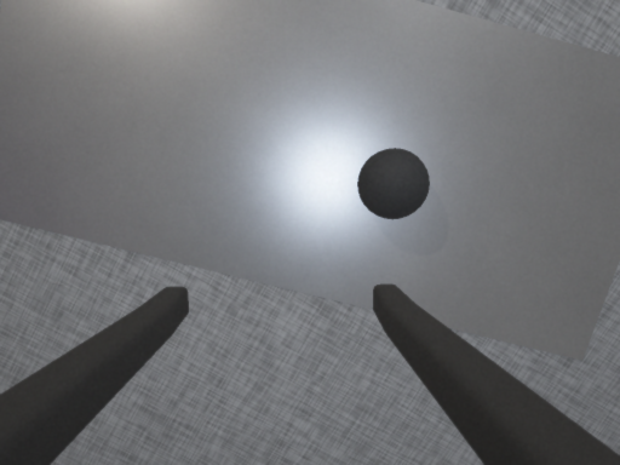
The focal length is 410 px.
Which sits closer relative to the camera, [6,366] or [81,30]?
[81,30]

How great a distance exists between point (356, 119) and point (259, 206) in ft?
0.368

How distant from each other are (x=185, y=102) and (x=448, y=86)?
0.730ft

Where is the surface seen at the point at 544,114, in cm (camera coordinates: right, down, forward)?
(20.0, -10.1, 34.6)

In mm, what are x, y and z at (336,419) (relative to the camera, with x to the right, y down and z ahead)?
(25, 179, 387)

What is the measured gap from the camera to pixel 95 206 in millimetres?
355

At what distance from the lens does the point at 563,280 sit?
0.368m

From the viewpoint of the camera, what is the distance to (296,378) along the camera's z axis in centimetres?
38.1

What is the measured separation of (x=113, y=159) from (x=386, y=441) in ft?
1.189

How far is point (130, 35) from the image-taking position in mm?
334

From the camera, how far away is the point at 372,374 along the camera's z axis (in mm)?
381

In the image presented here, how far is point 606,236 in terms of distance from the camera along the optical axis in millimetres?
362

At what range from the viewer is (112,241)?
0.359m

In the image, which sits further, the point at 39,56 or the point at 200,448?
the point at 200,448

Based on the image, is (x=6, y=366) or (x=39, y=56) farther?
(x=6, y=366)

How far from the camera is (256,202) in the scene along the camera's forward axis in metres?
0.355

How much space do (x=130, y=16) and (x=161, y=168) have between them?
0.410ft

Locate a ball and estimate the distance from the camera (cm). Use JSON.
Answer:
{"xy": [392, 183], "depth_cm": 29.8}
